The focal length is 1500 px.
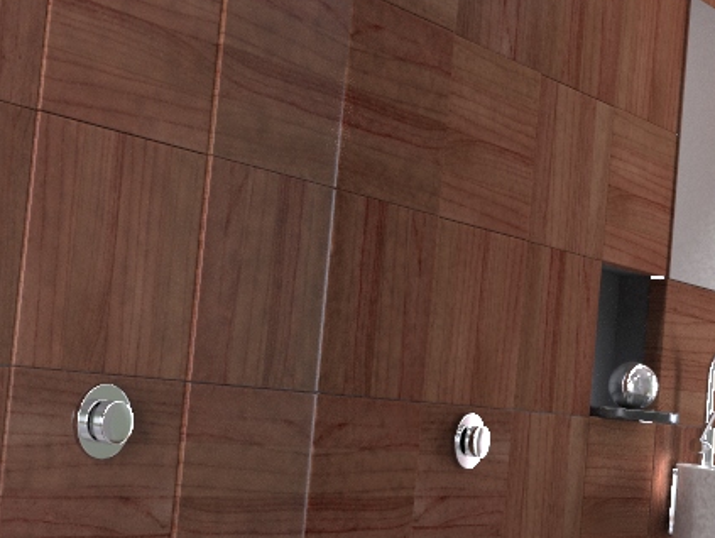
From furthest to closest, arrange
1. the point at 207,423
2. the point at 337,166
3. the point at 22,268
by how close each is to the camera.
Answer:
the point at 337,166, the point at 207,423, the point at 22,268

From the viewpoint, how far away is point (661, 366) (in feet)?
6.51

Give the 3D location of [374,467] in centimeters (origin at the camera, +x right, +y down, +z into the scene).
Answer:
(2, 30, 223)

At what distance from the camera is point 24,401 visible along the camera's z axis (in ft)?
6.01

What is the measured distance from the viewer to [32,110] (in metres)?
1.84

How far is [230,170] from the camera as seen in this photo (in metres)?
2.13

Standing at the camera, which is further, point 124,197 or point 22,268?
point 124,197

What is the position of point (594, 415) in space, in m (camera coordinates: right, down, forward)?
(0.32, 0.20, 2.03)

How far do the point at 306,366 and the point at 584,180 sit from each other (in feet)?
1.68

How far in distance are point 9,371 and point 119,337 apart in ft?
0.61

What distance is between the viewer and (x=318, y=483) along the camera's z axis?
90.0 inches

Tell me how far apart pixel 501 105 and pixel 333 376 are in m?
0.48

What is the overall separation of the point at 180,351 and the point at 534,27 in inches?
26.8

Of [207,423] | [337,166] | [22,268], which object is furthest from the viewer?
[337,166]

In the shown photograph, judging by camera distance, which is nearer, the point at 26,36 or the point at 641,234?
the point at 26,36

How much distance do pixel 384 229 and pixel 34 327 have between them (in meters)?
0.63

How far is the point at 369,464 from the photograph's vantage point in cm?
224

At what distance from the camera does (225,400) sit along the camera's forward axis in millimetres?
2130

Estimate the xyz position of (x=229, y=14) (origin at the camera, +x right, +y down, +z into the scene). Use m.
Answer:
(-0.18, -0.36, 2.12)

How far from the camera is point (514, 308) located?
2.12m

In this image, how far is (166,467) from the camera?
2043 millimetres

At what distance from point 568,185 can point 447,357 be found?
305 millimetres

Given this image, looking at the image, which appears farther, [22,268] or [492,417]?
[492,417]
